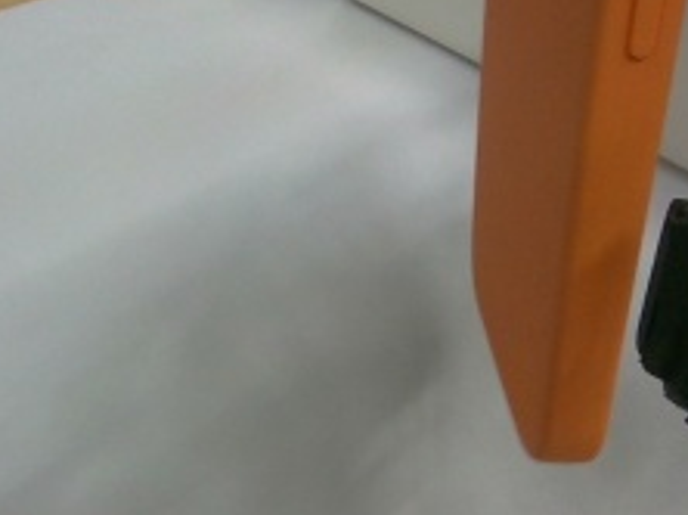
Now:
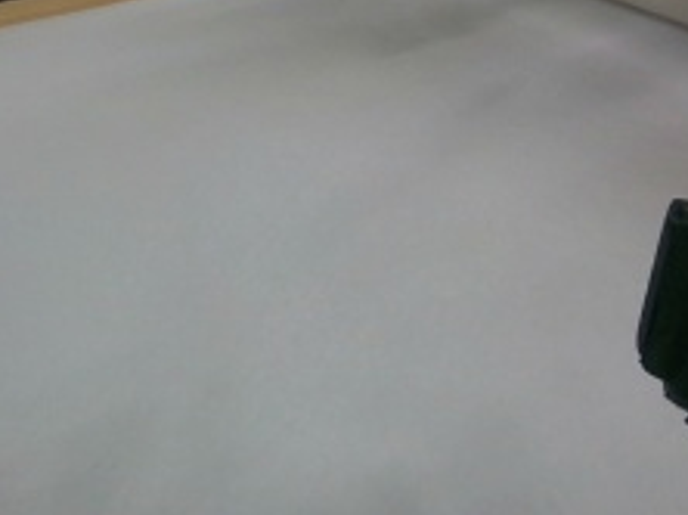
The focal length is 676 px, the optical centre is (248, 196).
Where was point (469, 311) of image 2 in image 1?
out of view
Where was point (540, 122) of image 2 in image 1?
[307, 244]
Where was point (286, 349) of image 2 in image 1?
out of view
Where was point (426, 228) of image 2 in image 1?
[132, 457]
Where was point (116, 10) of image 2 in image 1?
out of view
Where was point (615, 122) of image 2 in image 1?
[393, 236]
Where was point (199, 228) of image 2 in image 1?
out of view
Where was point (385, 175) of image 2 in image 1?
[99, 360]
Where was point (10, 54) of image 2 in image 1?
out of view
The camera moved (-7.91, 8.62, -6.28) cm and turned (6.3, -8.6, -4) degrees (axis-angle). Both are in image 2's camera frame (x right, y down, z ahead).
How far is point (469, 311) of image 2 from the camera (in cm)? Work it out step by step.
Same point in image 1: out of view, so can't triangulate
Estimated depth ≈ 22.4 cm
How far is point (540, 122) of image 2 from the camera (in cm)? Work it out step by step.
Same point in image 1: (307, 244)
Lens distortion: small
Without the rotation = (307, 244) rotated by (-6.3, 8.6, 4) degrees = (407, 330)
Parallax in y = 330 - 122 = 208 px
Pixels from centre = 330 - 196 = 134 px
Depth = (focal length · move down - pixels from centre · move ahead) / parallax = (676 · 8.62 - 134 · (-6.28)) / 208 = (5827.12 - (-841.52)) / 208 = 6668.64 / 208 = 32.1 cm
